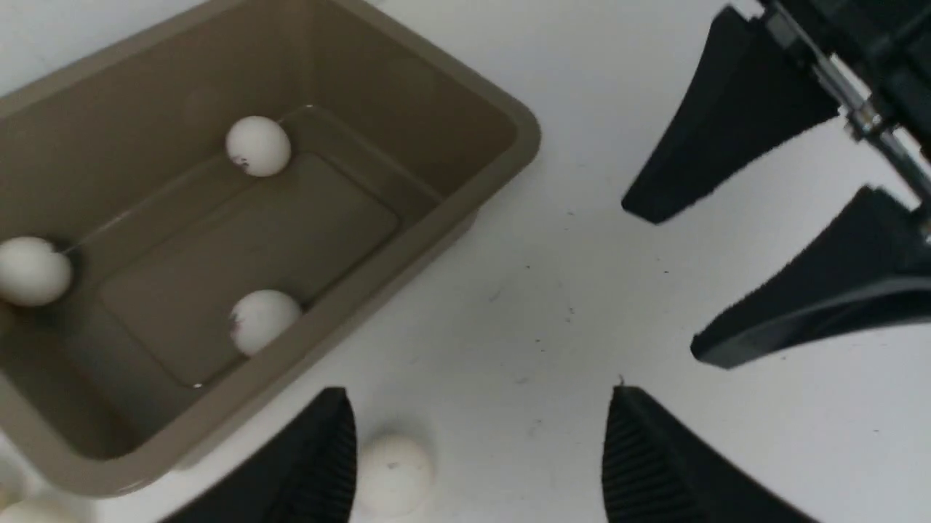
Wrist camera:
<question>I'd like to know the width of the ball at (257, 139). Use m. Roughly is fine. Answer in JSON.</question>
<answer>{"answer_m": 0.04}</answer>
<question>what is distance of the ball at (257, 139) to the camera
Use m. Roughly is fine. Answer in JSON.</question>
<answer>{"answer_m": 0.43}</answer>
